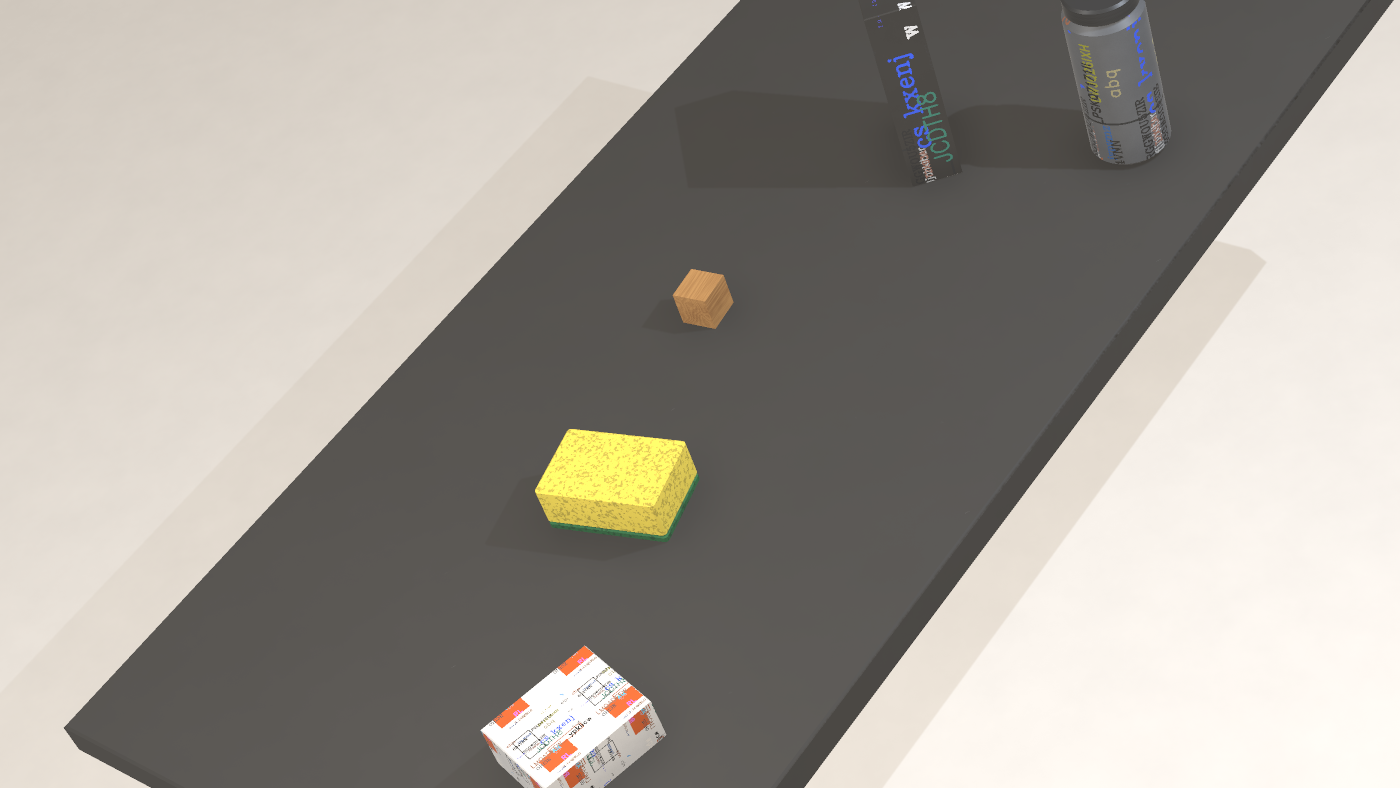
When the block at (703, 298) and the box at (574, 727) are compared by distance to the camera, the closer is the box.
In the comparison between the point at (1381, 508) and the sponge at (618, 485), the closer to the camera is the sponge at (618, 485).
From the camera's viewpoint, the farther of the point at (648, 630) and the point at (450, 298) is the point at (450, 298).
